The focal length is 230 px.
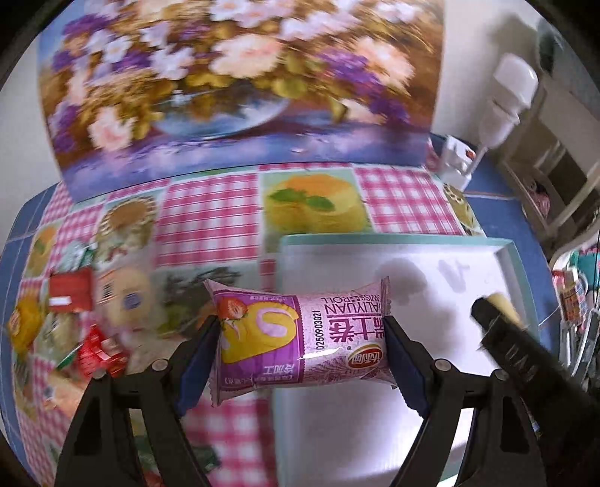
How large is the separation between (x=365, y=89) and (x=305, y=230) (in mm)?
184

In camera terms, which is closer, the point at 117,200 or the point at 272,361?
the point at 272,361

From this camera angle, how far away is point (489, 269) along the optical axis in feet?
0.689

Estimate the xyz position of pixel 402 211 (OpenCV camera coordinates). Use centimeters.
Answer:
(12.1, -5.4, 24.6)

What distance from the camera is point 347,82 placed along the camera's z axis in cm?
20.2

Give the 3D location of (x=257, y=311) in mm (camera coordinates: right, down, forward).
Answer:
(-17, 22, 91)

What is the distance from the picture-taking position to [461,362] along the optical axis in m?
0.162

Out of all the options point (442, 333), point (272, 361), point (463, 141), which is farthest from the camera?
point (463, 141)

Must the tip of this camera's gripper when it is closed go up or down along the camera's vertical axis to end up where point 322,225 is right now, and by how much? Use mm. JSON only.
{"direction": "up", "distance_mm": 67}

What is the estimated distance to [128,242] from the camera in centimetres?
21.7

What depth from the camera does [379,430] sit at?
0.454 ft

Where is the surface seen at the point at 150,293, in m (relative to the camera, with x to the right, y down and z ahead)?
(-0.118, 0.029, 0.154)

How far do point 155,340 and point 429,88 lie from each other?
41.6 centimetres

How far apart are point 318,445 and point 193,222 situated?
245 millimetres

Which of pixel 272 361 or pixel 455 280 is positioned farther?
pixel 455 280

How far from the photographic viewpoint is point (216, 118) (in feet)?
0.720

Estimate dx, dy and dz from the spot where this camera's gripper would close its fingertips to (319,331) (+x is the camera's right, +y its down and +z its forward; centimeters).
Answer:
(0.9, -0.4, -4.0)

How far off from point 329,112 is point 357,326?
0.790ft

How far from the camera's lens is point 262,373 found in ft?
0.272

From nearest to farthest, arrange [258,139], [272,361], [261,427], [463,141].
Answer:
[272,361]
[261,427]
[258,139]
[463,141]

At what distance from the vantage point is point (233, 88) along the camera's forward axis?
0.197 m

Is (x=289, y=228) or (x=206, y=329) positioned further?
(x=289, y=228)

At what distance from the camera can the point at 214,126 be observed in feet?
0.743

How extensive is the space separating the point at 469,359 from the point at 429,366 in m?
0.164

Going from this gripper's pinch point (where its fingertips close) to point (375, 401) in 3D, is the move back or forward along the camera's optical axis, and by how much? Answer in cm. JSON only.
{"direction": "forward", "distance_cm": 2.0}

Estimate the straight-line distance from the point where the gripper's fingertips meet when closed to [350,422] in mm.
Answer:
103

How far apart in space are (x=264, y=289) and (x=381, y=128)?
9.38 inches
